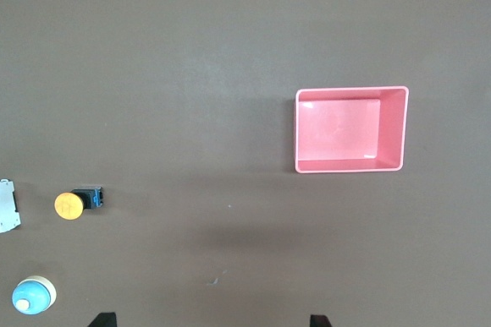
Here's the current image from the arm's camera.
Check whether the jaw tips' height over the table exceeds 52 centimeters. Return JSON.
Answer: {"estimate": false}
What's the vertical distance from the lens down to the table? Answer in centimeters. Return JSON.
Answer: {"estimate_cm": 51.4}
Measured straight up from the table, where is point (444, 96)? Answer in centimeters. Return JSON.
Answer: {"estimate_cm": 0.0}
